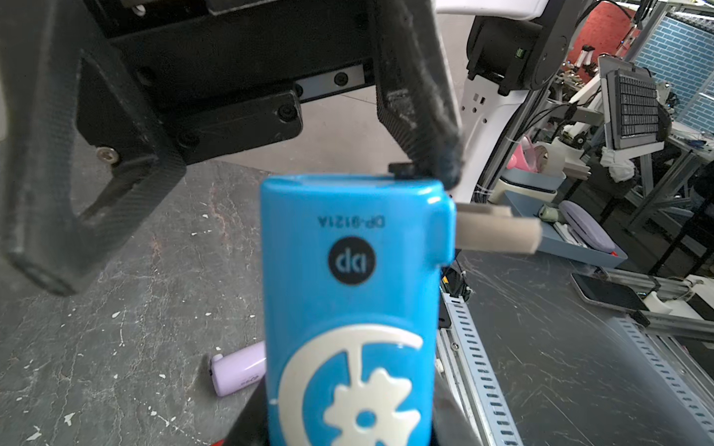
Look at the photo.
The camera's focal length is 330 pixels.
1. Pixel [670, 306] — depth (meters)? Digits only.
0.734
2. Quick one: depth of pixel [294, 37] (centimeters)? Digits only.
10.9
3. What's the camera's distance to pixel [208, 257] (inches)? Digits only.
20.4
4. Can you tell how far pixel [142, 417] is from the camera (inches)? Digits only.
13.6
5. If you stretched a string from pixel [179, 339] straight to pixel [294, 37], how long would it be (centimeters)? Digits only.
40.9
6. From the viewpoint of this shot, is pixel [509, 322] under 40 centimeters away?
no
